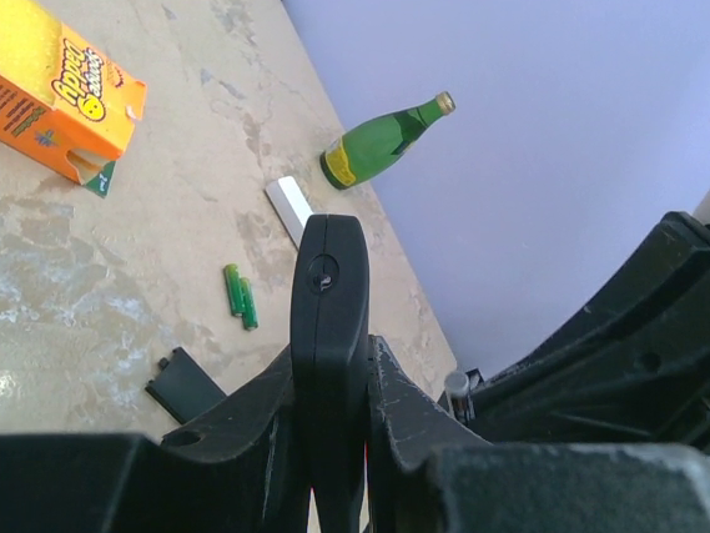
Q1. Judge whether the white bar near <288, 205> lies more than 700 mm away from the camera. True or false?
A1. false

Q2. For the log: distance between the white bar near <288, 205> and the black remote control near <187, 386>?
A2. I'd say 234 mm.

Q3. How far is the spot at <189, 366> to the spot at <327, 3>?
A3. roughly 728 mm

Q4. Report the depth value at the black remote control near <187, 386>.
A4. Its depth is about 314 mm.

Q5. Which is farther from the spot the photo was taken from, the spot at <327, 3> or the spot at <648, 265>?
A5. The spot at <327, 3> is farther.

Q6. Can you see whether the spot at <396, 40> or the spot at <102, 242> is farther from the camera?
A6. the spot at <396, 40>

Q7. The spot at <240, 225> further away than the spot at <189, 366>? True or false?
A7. true

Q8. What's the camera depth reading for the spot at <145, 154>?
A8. 379 mm.

